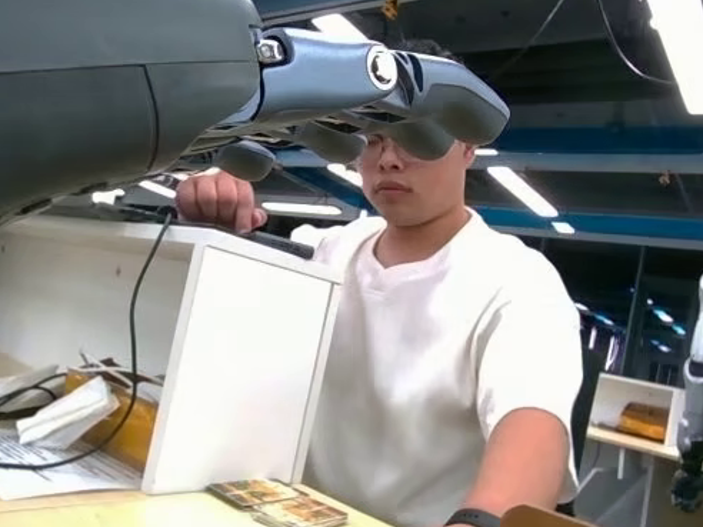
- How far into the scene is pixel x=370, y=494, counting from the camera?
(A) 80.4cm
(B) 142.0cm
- A
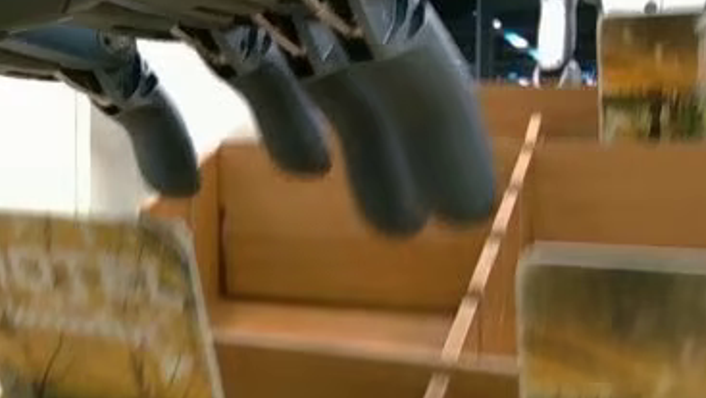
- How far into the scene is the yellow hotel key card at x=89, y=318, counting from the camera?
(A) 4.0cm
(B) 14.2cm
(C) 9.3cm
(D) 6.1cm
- B
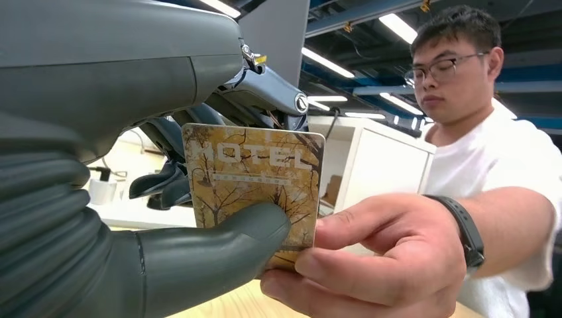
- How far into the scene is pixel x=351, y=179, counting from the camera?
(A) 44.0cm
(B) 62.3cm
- A
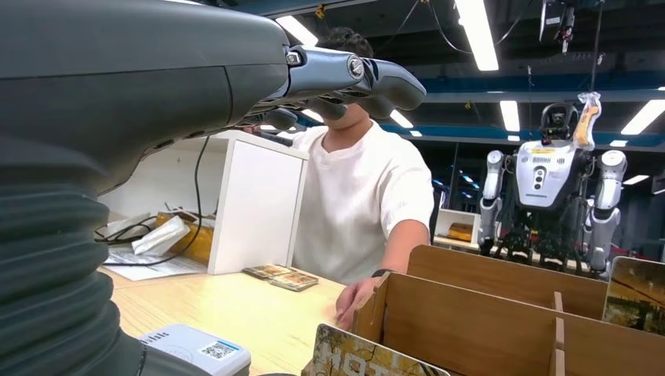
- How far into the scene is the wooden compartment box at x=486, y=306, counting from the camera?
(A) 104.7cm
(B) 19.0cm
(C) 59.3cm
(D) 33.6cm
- B
